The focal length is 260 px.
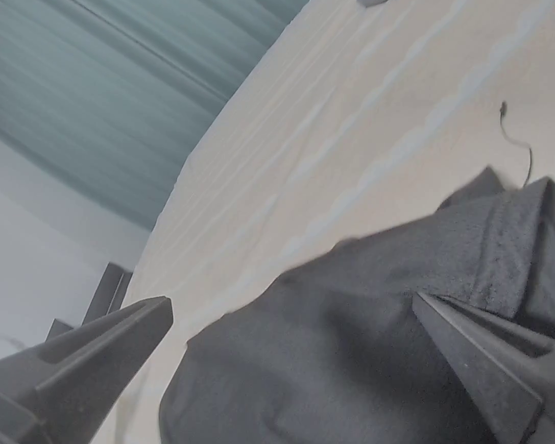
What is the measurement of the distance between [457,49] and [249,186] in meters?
0.275

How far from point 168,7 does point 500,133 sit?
4.550 feet

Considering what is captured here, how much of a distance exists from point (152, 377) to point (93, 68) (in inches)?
60.10

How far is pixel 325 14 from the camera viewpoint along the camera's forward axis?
48.5cm

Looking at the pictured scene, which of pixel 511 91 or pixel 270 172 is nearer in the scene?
pixel 511 91

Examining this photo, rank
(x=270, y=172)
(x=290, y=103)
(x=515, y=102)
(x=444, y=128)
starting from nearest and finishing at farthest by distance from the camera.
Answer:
(x=515, y=102) → (x=444, y=128) → (x=270, y=172) → (x=290, y=103)

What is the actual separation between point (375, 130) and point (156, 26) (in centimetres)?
133.5

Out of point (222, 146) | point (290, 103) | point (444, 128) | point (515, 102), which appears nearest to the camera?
point (515, 102)

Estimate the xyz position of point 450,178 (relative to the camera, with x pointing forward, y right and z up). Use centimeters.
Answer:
(11.2, 8.4, 1.8)

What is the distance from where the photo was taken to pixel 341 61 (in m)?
0.279

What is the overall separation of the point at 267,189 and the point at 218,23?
120.2 centimetres

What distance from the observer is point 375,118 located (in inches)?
7.11

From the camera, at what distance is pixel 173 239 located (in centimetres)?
62.4

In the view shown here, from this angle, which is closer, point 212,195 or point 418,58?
point 418,58

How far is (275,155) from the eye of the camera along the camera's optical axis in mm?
320

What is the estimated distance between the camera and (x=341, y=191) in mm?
181

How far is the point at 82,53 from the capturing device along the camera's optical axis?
101.7 cm

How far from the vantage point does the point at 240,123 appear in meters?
0.638

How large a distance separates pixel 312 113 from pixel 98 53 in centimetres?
143.1

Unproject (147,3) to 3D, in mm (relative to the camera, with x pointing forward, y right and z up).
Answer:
(880, -622, 975)

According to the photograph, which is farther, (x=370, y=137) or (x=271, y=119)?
(x=271, y=119)

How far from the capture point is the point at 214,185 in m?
0.523

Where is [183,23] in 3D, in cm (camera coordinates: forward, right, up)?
(99.4, -46.8, 92.5)
